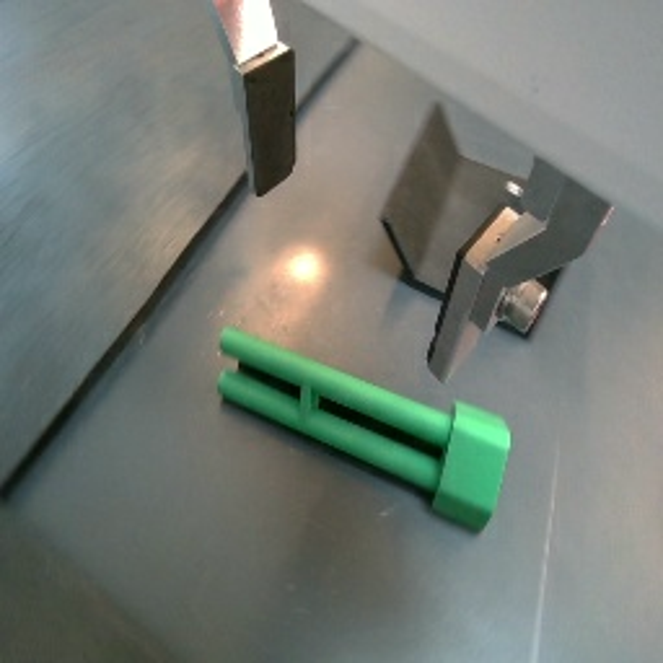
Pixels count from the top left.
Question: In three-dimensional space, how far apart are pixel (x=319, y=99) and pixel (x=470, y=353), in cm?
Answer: approximately 24.6 cm

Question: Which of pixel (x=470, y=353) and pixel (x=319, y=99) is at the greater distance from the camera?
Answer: pixel (x=319, y=99)

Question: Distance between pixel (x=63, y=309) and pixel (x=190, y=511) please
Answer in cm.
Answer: approximately 11.3 cm

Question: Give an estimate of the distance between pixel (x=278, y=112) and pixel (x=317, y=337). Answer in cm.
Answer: approximately 13.8 cm

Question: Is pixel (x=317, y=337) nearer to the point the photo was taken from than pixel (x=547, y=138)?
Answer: no

